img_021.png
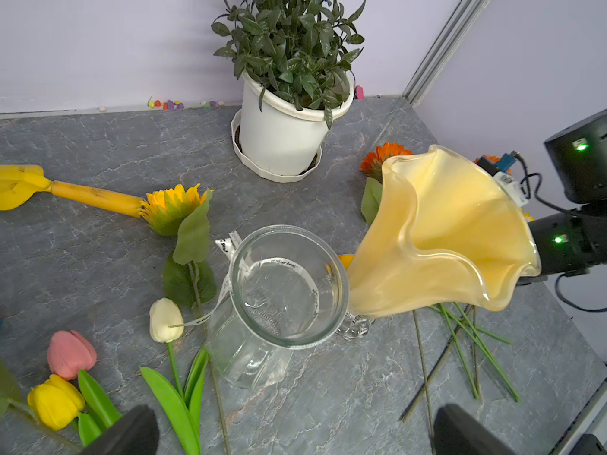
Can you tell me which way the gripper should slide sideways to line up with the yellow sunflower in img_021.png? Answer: left
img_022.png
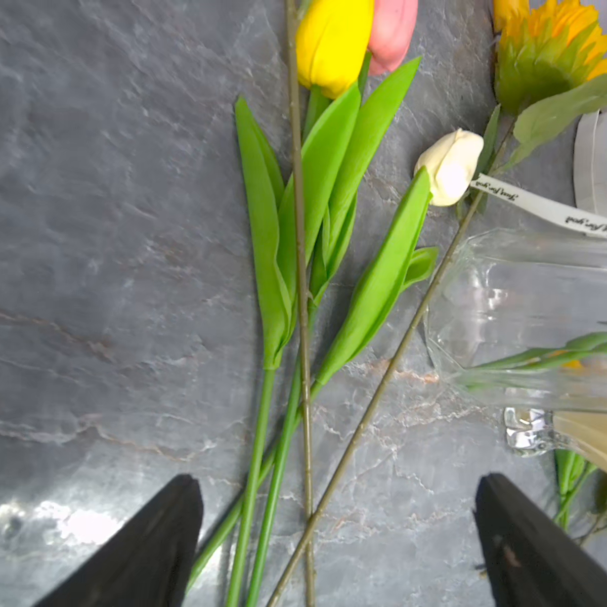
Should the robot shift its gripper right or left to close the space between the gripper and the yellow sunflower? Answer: right
